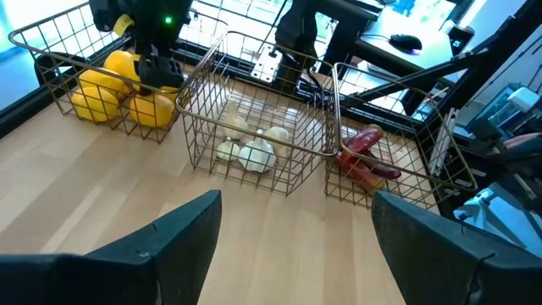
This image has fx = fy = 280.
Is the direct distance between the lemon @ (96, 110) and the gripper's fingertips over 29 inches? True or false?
False.
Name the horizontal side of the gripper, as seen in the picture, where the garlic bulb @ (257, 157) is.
Left.
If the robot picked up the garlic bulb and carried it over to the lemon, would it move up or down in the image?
Up.
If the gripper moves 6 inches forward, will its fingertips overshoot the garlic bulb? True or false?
False.
